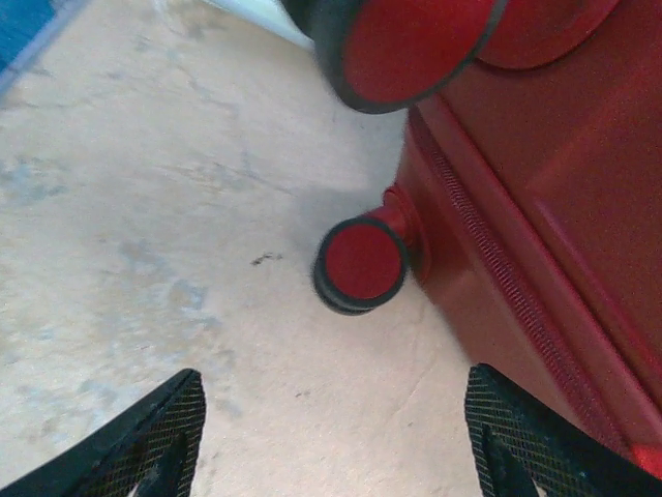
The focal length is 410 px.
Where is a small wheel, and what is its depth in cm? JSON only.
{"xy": [359, 269], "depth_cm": 23.0}
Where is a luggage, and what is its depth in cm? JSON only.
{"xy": [520, 211], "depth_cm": 16.7}
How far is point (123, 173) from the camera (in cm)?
30.8
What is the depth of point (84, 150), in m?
0.313
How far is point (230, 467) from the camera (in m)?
0.236
